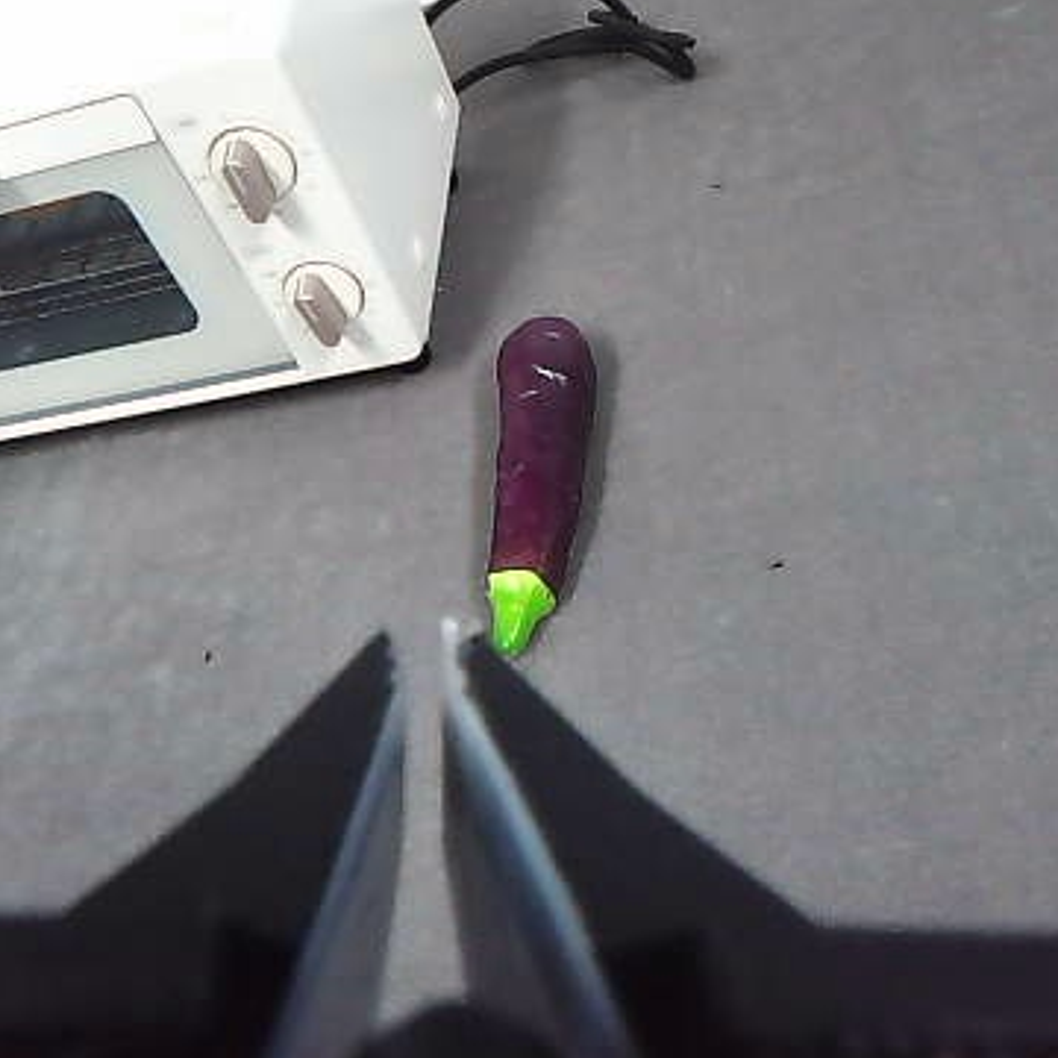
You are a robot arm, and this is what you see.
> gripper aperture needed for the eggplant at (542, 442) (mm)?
37 mm
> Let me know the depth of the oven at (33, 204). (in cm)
57.8 cm
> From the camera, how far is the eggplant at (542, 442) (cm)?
55.2 cm
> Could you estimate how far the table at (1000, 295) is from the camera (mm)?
568 mm
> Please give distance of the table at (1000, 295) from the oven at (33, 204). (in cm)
41.8 cm
